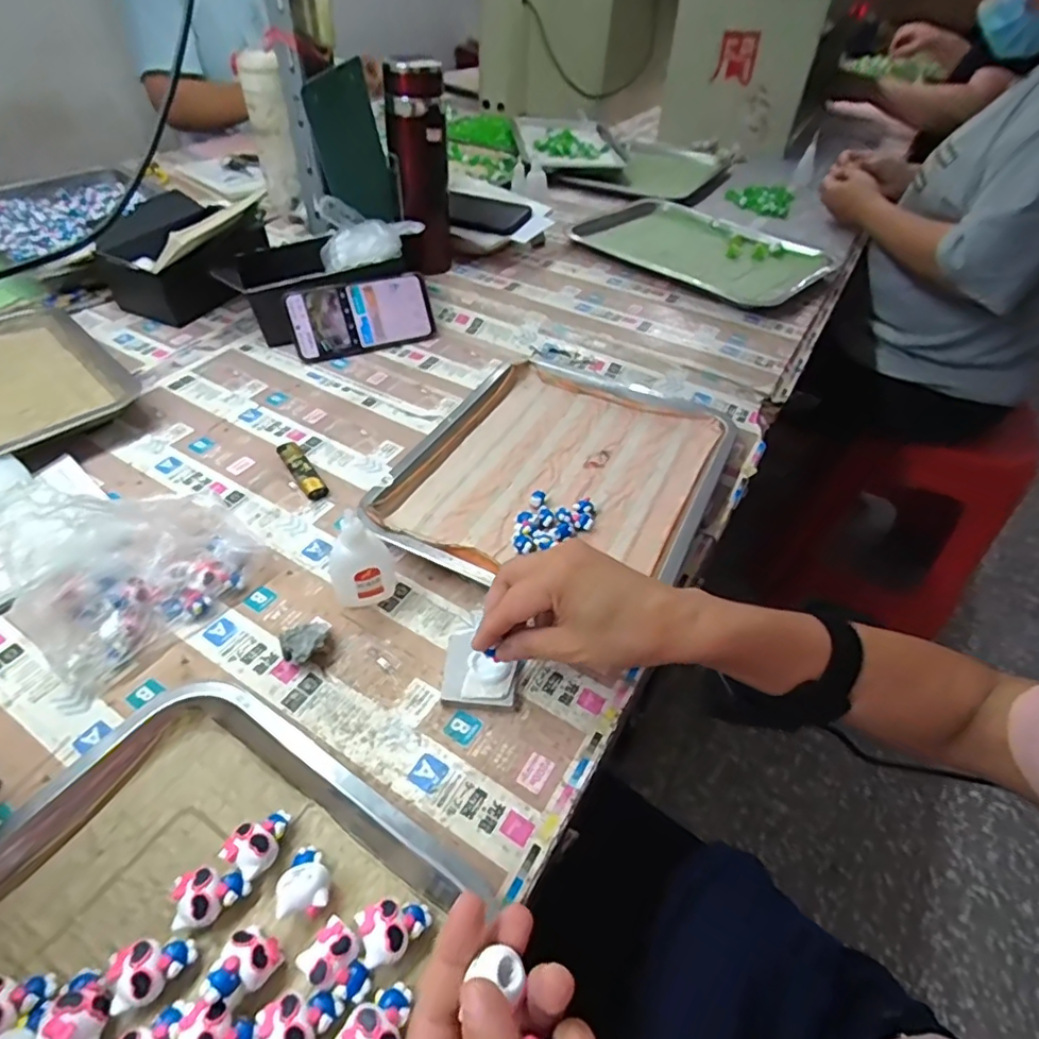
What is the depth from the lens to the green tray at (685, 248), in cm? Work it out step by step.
Opposite edges: (584, 221), (802, 291)
True size parallel to the image plane ≈ 33.9 cm
Apparent size = √((802 − 584)² + (291 − 221)²) = 229 px
Focal length ≈ 590 px
Depth = focal length × true size ÷ apparent size = 590 × 33.9 ÷ 229 = 87.3 cm
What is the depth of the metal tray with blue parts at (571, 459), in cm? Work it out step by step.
Opposite edges: (363, 501), (709, 501)
True size parallel to the image plane ≈ 33.1 cm
Apparent size = 709 − 363 = 346 px
Depth = focal length × true size ÷ apparent size = 590 × 33.1 ÷ 346 = 56.4 cm
